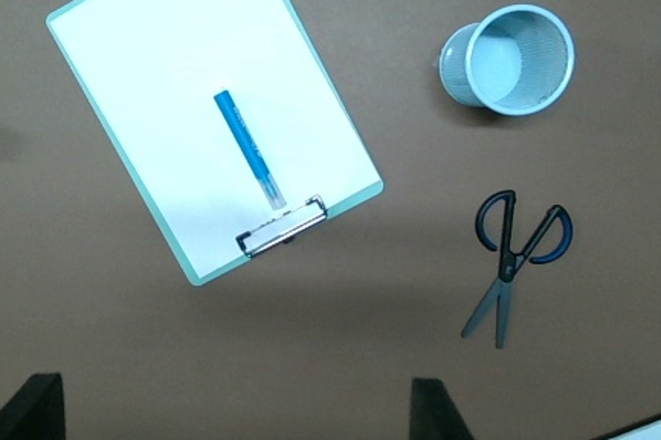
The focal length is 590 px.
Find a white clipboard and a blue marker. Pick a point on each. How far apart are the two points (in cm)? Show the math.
White clipboard: pixel (197, 22), depth ≈ 57.8 cm
Blue marker: pixel (225, 100), depth ≈ 57.3 cm
Offset in the image plane ≈ 8.2 cm
Depth offset = 57.8 - 57.3 = 0.5 cm
Distance = sqrt(offset in the image plane^2 + depth offset^2) = sqrt(8.2^2 + 0.5^2) = 8.2 cm
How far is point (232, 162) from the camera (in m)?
0.59
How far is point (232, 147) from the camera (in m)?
0.59
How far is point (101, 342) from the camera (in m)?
0.62
